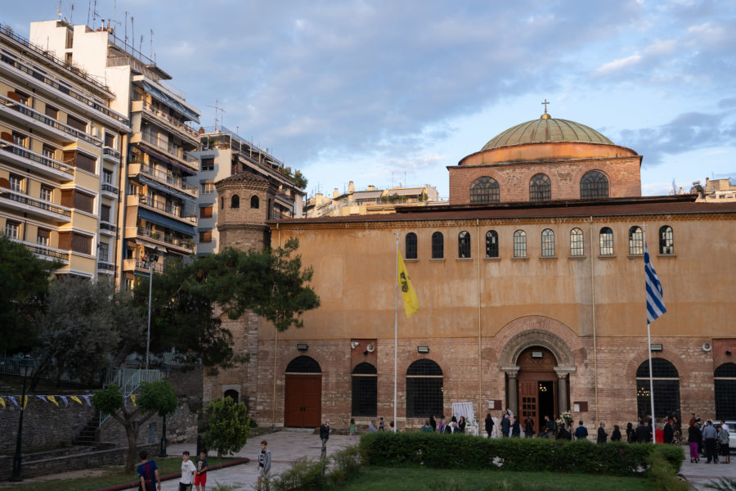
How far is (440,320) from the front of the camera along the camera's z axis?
120 ft

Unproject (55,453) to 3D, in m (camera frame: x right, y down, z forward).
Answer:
(-9.73, 6.48, 23.19)

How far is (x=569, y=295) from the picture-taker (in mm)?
35688

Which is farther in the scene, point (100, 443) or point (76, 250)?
point (76, 250)

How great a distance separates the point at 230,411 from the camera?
81.4 feet

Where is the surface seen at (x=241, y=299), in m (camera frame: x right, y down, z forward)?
(-5.17, 2.22, 30.47)

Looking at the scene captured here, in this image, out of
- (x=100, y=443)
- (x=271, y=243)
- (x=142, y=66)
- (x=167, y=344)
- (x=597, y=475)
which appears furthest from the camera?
(x=142, y=66)

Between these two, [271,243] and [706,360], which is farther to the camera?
[271,243]

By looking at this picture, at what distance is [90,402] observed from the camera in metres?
23.8

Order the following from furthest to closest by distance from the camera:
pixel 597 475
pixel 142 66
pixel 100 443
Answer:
pixel 142 66 > pixel 100 443 > pixel 597 475

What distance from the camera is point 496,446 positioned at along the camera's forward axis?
21.6 m

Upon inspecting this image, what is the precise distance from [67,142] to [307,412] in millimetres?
21709

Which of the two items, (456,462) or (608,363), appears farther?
(608,363)

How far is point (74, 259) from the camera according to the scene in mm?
43000

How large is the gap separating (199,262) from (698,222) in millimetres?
23204

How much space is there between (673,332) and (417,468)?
58.6ft

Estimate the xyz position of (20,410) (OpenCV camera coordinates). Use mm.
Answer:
(-10156, 4821, 21797)

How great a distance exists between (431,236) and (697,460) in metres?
16.8

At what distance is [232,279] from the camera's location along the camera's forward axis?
30.0 m

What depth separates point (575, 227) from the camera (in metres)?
36.5

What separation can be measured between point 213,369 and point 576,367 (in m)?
16.6

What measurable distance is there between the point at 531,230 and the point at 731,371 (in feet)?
36.2

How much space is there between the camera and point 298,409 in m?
37.3
